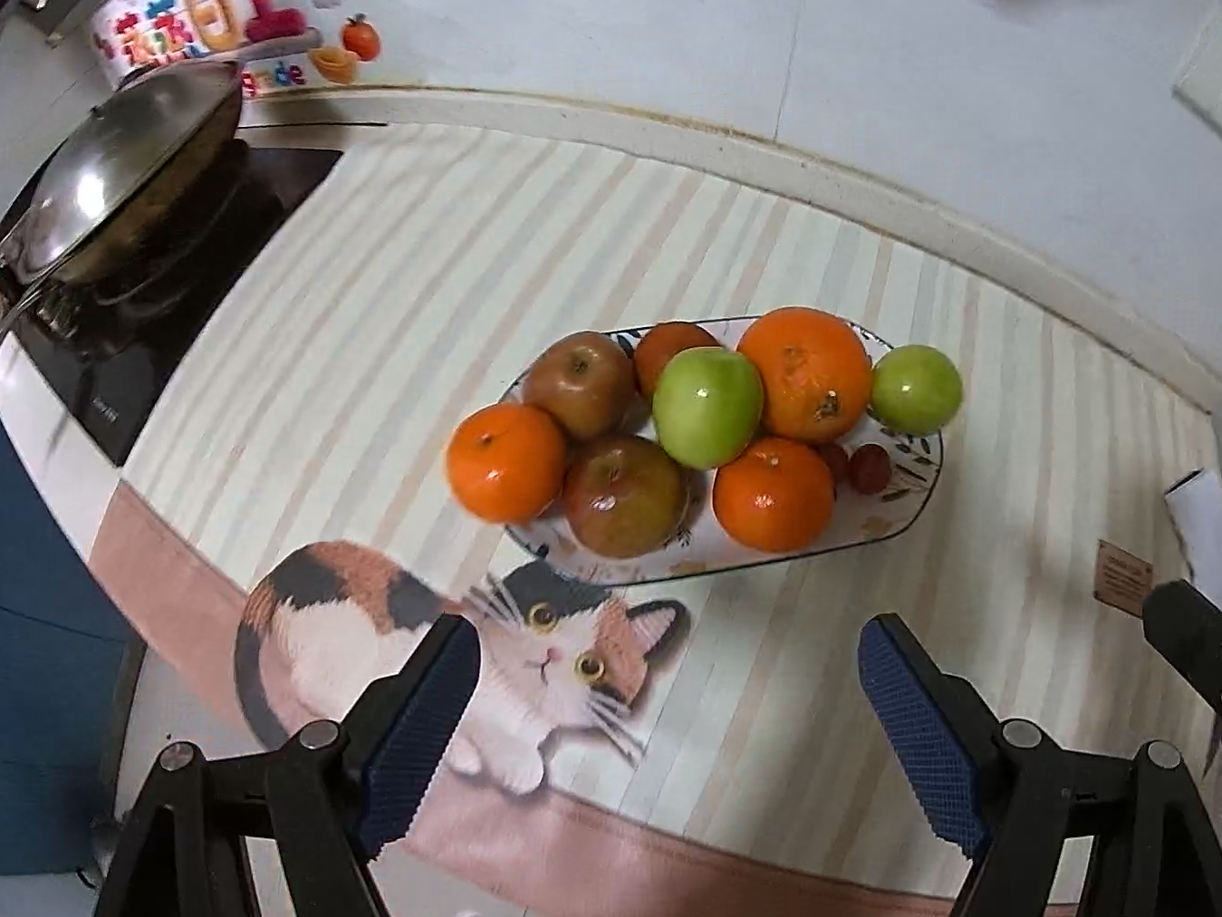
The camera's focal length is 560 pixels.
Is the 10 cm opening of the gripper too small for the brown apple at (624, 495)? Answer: Nope
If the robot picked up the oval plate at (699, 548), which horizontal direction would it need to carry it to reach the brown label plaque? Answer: Right
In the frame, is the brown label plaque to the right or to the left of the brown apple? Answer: Right
